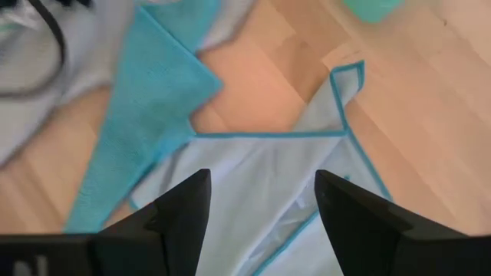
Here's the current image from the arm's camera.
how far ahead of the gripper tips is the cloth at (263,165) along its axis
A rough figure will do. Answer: 7 in
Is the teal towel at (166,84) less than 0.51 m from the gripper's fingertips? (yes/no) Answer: yes
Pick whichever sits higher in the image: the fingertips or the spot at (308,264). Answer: the fingertips
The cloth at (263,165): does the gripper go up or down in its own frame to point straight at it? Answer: down
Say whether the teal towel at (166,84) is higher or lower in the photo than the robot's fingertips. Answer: higher
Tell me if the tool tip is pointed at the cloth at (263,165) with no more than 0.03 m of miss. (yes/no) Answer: no
